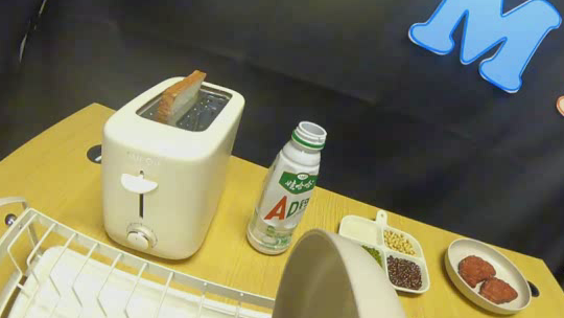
Length of the straight line joining the cream toaster at (167, 172) and the small oval saucer at (517, 303)? Use mm. Use a full sentence.
Answer:
The distance of the cream toaster at (167, 172) from the small oval saucer at (517, 303) is about 580 mm.
Length of the straight line joining the bottle at (288, 191) and the divided white dish at (398, 247)? Use mm. Use a full sentence.
Answer:
The distance of the bottle at (288, 191) from the divided white dish at (398, 247) is about 252 mm.
Length of the straight line joining point (311, 15) and point (255, 27)? Use mm. Use a full sentence.
Answer:
The distance of point (311, 15) from point (255, 27) is about 114 mm.
Length of the straight line joining point (419, 279) and point (212, 212)? Use mm. Use a full sentence.
Answer:
The distance of point (419, 279) from point (212, 212) is about 320 mm.
Length of the straight line joining point (186, 216) and point (407, 284)? Use mm. Use a full sentence.
Answer:
The distance of point (186, 216) from point (407, 284) is about 325 mm.
The divided white dish at (398, 247) is less than 1200 mm from camera, true?
Answer:
Yes
The bottle at (288, 191) is how far from the camera? Use mm. Use a full sentence.
Answer:
Along the camera's viewing axis, the bottle at (288, 191) is 383 mm out.
Which one is less deep in the scene, point (419, 279) or the cream toaster at (167, 172)? Use a full sentence.
Answer:
Looking at point (419, 279) and the cream toaster at (167, 172), the camera sits closer to the cream toaster at (167, 172).
